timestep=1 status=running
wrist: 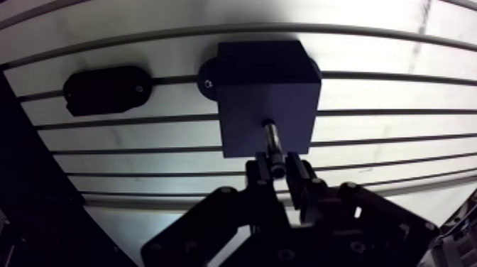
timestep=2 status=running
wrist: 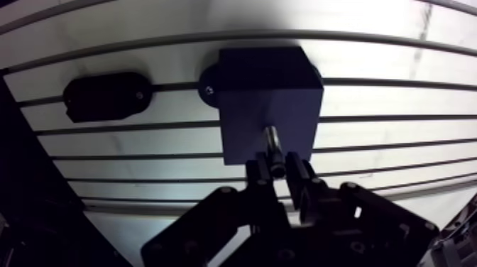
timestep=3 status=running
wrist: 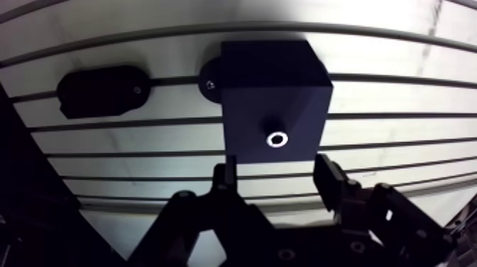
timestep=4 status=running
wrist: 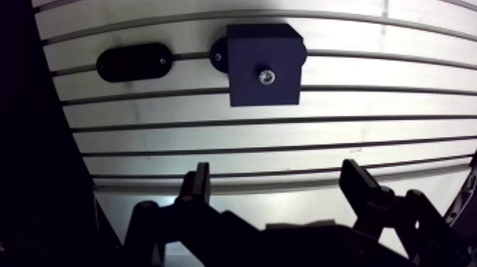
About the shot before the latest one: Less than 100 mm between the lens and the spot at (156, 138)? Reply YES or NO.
NO

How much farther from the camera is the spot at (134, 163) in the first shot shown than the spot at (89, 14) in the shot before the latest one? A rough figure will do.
158 mm

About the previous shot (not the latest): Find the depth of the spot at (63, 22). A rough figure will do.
approximately 196 mm

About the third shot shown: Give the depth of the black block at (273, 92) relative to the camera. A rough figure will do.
approximately 172 mm

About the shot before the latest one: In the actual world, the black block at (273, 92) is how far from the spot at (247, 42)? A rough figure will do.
approximately 67 mm

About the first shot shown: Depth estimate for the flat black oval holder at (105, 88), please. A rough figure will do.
approximately 247 mm

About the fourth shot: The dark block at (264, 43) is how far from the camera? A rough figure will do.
approximately 249 mm

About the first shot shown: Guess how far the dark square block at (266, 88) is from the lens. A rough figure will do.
approximately 185 mm

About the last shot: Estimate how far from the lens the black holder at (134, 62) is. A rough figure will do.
approximately 313 mm

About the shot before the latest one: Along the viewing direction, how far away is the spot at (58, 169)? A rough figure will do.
approximately 344 mm

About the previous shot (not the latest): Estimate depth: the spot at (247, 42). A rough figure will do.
approximately 215 mm

